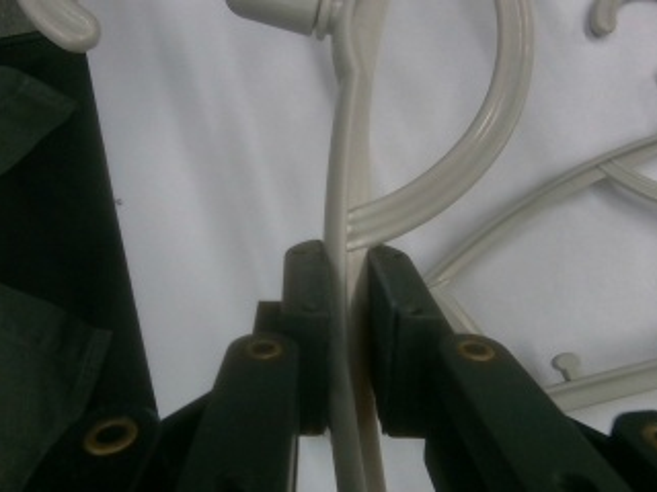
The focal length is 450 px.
Does the surface at x=491, y=220 lie beyond 10 centimeters of the camera? Write 1 for yes and 0 for no.
1

How far back from the lens is the surface at x=298, y=156 (centimetres)?
20.8 centimeters.

Tell me how far into the scene the surface at x=269, y=310 sits, measured from the camera. (Unit: centimetres)
8.4 centimeters.

Distance of the surface at x=269, y=310 relative to the surface at x=389, y=95 (centimetres)?
16.5 centimeters.

